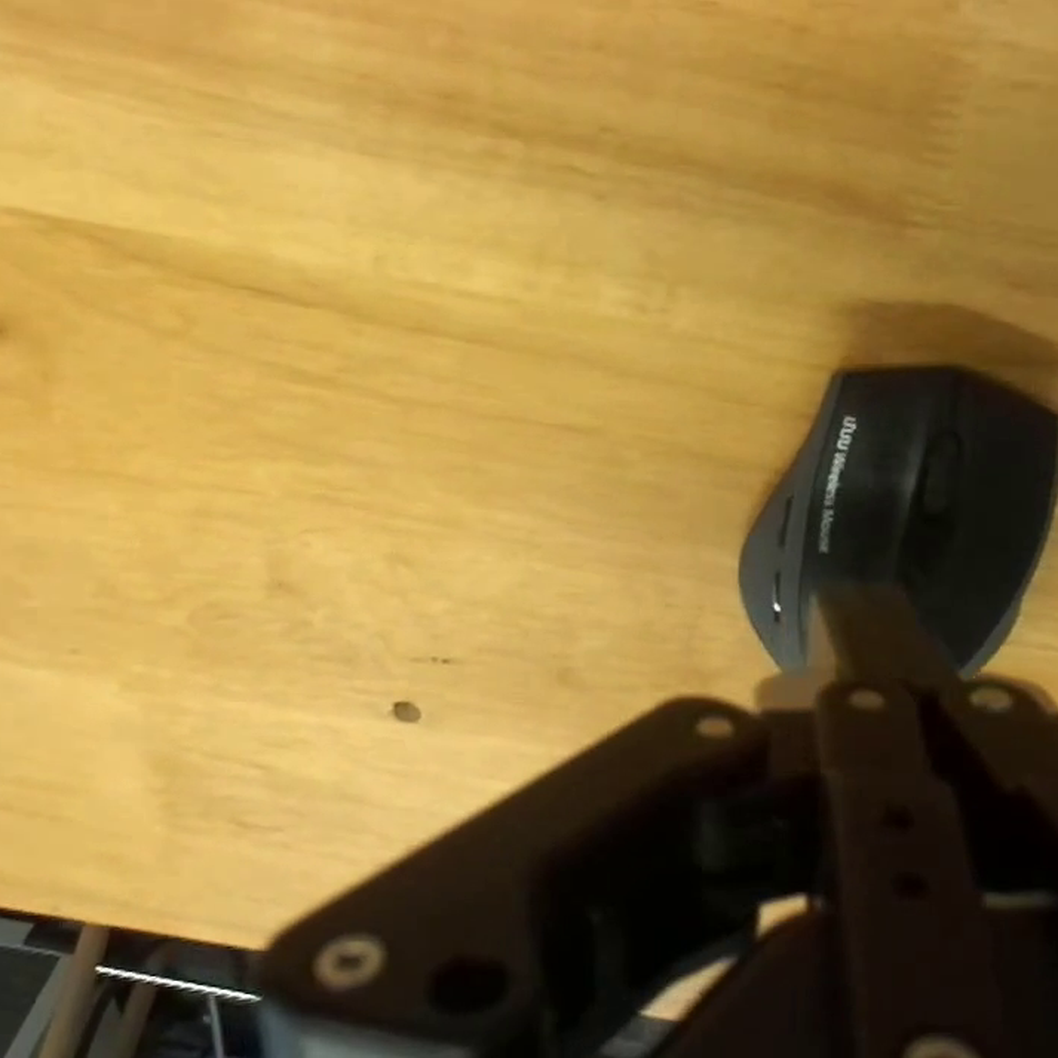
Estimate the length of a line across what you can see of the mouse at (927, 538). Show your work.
Actual size: about 5.8 cm
Endpoints: (779, 480), (1030, 579)
Apparent size = sqrt((1030 - 779)^2 + (579 - 480)^2) = 270 px
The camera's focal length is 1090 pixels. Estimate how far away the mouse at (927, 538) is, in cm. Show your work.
Depth = focal length * actual size / apparent size = 1090 * 5.8 / 270 = 23.4 cm
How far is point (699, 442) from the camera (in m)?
0.262
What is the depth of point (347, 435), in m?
0.270
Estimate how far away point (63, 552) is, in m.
0.305
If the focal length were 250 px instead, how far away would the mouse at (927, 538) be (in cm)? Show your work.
Depth = focal length * actual size / apparent size = 250 * 5.8 / 270 = 5.4 cm
